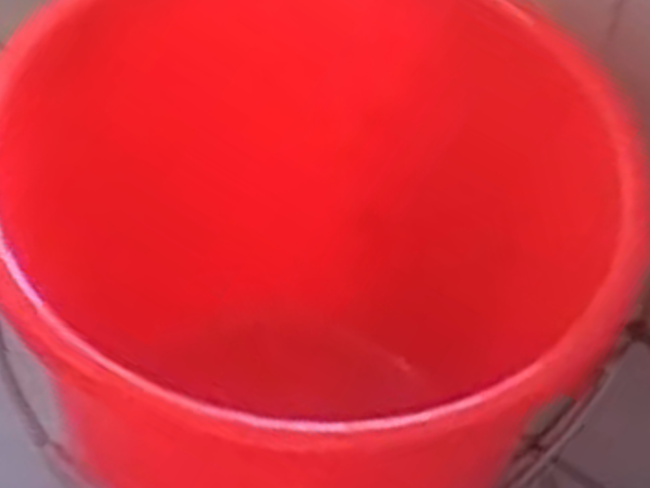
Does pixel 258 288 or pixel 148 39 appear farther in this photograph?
pixel 258 288

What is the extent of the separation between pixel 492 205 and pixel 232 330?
20.3 cm

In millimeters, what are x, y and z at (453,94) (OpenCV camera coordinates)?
(67, -77, 771)

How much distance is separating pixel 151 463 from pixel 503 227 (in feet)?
0.787

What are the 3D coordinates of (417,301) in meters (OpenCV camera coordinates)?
(0.054, 0.034, 0.853)

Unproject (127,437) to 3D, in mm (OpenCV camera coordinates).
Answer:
(-95, 93, 696)

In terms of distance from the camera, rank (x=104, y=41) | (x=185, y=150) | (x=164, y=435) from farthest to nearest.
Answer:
(x=185, y=150), (x=104, y=41), (x=164, y=435)

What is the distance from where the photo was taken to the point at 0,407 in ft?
2.794

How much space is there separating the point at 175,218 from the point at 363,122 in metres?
0.149

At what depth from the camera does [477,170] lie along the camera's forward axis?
2.589ft

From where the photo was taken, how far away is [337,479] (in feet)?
2.126

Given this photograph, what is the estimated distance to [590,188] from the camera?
29.53 inches

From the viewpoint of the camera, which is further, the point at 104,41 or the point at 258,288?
the point at 258,288

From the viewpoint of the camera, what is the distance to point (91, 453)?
0.702 meters

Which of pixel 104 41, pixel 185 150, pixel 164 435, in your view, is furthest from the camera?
pixel 185 150

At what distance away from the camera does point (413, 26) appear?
2.492 ft

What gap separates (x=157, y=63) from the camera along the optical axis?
0.823m

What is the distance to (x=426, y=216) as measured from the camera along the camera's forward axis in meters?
0.825

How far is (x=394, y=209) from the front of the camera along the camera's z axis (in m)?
0.833

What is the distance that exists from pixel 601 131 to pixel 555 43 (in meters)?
0.049

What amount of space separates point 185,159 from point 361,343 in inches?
6.06

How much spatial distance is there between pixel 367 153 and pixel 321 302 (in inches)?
4.31

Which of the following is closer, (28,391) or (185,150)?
(28,391)
